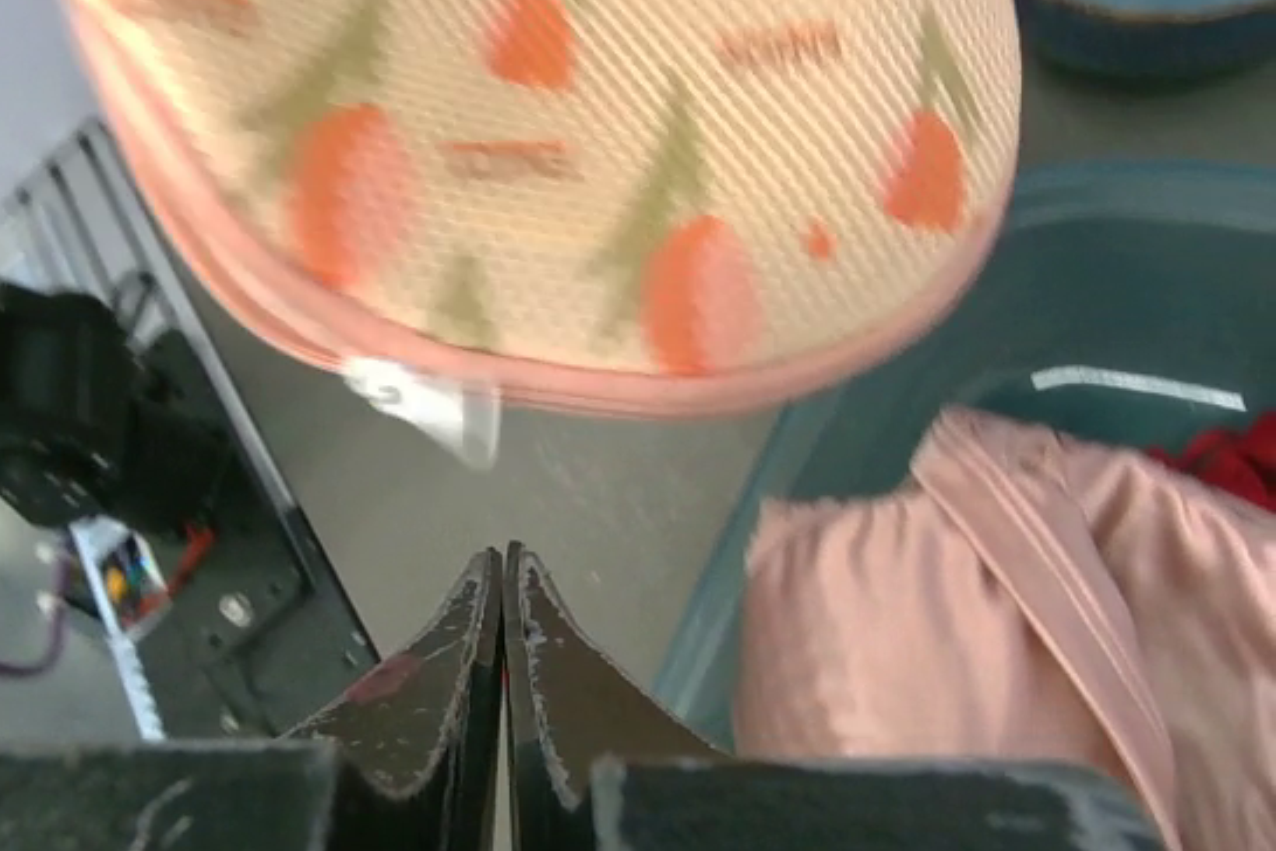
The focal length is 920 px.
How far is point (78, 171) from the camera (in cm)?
62.5
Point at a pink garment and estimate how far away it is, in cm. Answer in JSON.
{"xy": [1055, 597], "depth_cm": 20.7}
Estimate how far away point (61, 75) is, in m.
0.604
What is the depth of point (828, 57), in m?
0.164
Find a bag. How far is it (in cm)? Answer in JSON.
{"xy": [599, 146], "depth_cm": 15.6}
